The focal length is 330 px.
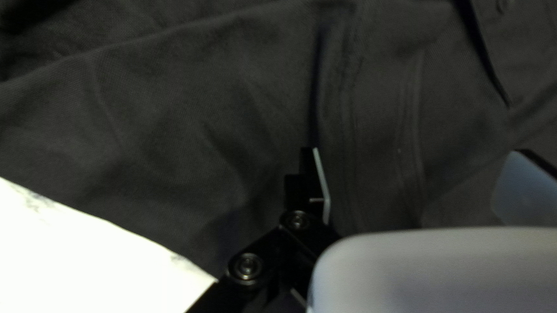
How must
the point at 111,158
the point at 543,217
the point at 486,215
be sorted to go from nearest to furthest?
1. the point at 543,217
2. the point at 111,158
3. the point at 486,215

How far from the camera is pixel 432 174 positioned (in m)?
0.198

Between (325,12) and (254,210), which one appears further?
(254,210)

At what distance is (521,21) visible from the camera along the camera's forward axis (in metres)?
0.159

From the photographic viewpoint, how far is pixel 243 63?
0.485 feet

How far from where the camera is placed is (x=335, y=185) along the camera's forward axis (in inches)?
7.37

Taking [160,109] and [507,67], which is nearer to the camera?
[160,109]

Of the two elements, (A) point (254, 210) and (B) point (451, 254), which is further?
(A) point (254, 210)

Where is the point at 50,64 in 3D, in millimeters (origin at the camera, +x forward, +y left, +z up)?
(131, 91, 37)

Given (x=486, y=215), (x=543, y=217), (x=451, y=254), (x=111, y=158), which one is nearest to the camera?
(x=451, y=254)

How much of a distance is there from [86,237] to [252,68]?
137mm

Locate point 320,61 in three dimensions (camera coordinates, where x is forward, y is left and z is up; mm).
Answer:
(153, -19, 44)

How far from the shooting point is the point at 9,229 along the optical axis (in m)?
0.177

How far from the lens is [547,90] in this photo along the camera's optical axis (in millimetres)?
181

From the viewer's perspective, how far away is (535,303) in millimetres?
65

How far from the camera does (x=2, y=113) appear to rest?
0.436 ft

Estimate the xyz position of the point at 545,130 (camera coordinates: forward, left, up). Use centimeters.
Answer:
(19.7, -15.4, 1.5)

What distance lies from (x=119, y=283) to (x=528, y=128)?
26.1cm

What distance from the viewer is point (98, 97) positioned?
0.458 ft

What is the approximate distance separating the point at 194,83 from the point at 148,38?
0.026 metres

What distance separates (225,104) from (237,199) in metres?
0.054

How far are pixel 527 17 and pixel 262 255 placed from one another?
16.4 centimetres

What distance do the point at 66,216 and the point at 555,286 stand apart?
20.3 cm
